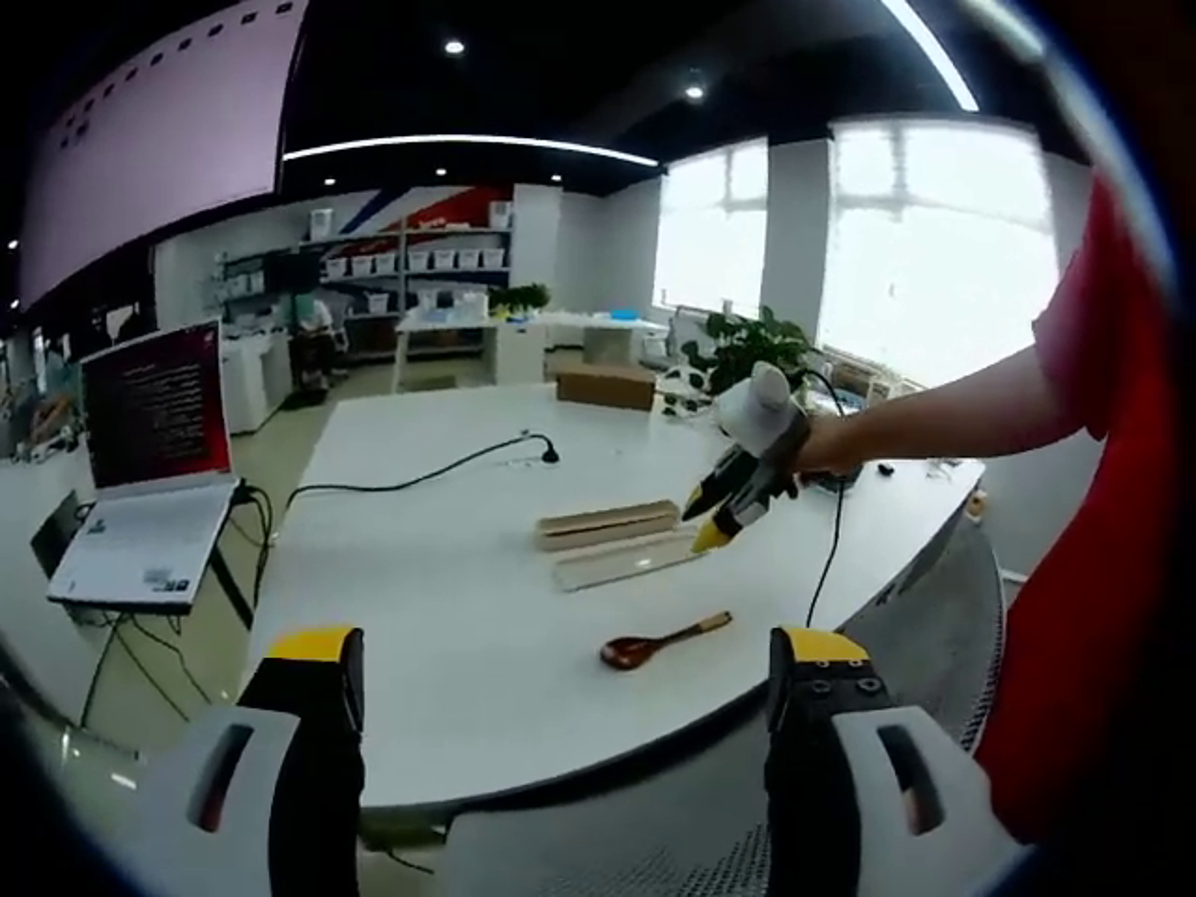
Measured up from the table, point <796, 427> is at 267mm.
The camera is 368mm above the table.
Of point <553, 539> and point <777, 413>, point <553, 539> is lower.
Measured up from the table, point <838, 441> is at 261mm.
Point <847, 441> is 264mm above the table.
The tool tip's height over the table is 271mm.
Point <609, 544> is 0mm above the table.
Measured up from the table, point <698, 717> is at 0mm.
